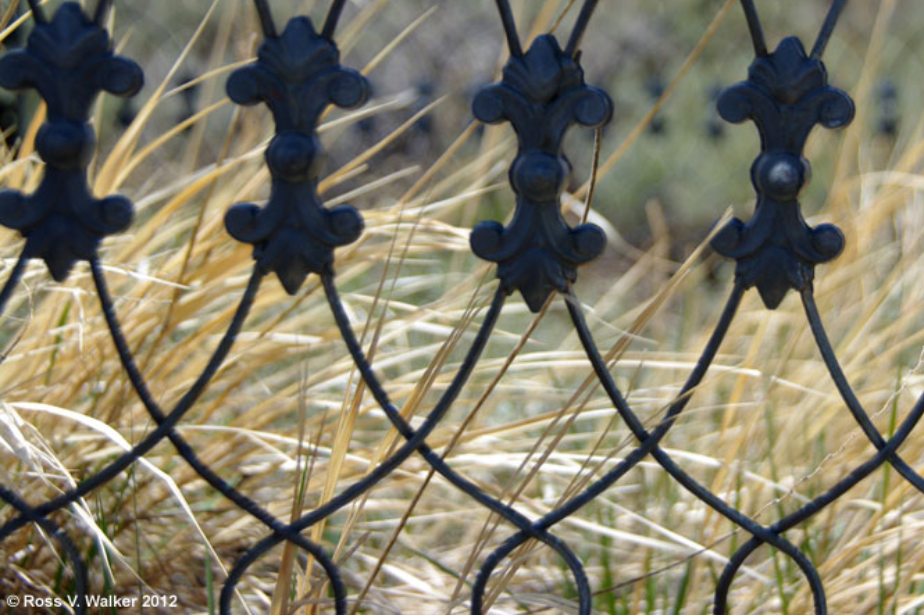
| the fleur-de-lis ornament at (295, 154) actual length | 10.5 cm |
